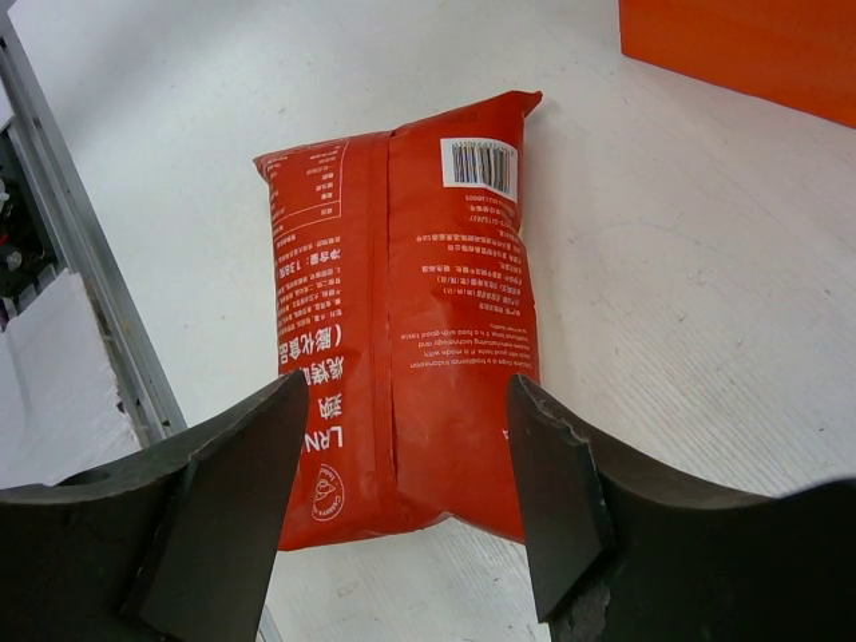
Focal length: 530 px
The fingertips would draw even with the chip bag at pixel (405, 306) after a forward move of 8.2 cm.
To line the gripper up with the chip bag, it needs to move 0.5 cm left.
